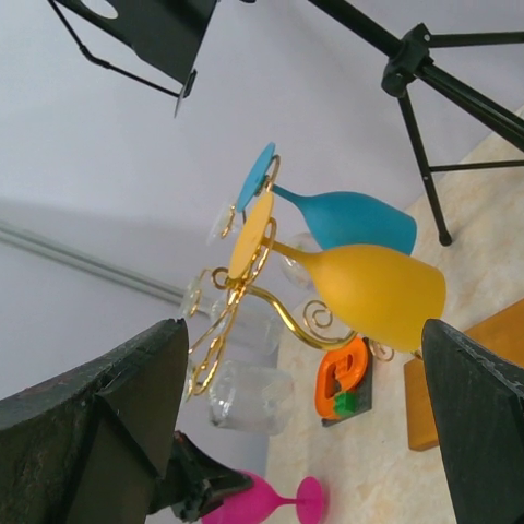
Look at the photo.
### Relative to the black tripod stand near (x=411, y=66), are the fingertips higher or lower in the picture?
The fingertips are lower in the picture.

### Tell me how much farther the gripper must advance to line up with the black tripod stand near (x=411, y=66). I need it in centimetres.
It's 34.5 centimetres.

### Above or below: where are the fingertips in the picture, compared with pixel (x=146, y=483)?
In the picture, the fingertips are above pixel (x=146, y=483).

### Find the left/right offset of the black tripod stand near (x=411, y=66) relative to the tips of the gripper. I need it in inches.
Best guess: 3.8 inches to the right.

